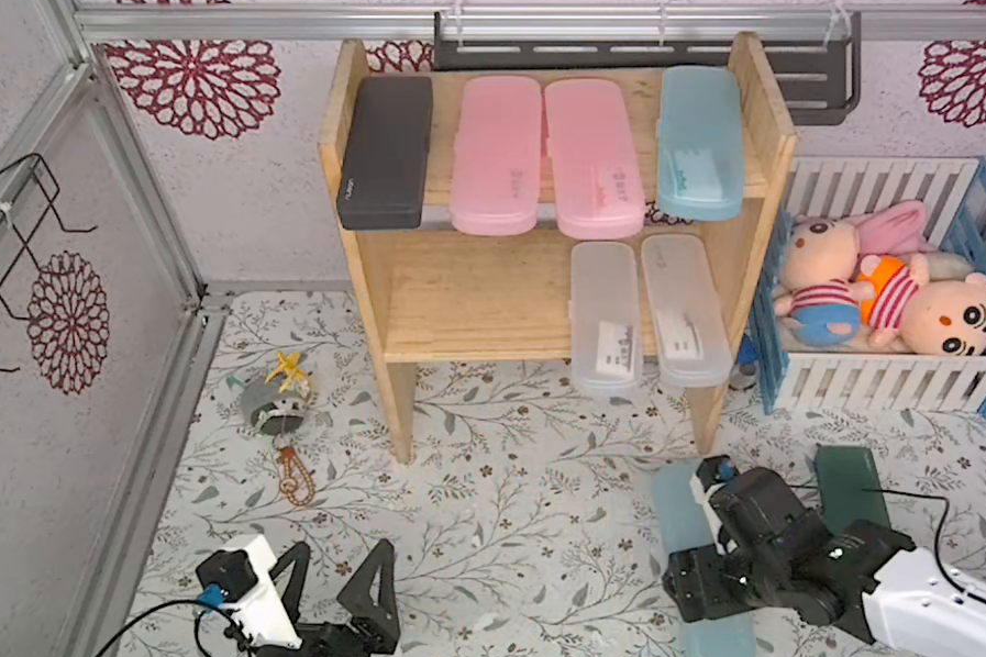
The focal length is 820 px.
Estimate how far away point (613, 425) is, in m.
1.08
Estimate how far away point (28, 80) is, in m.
0.90
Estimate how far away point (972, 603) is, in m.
0.54
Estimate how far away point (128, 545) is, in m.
0.99
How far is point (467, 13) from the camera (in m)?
0.94
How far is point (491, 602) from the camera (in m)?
0.93
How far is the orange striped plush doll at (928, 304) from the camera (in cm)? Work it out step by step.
Opposite edges: (928, 253), (928, 354)
True size: about 13.6 cm
Size in pixels = 354 - 253 = 101 px
Depth = focal length * true size / size in pixels = 820 * 13.6 / 101 = 110.4 cm
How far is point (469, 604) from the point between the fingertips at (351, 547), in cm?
24.7
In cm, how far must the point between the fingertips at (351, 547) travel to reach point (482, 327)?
29.4
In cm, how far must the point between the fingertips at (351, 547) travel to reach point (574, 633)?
30.5
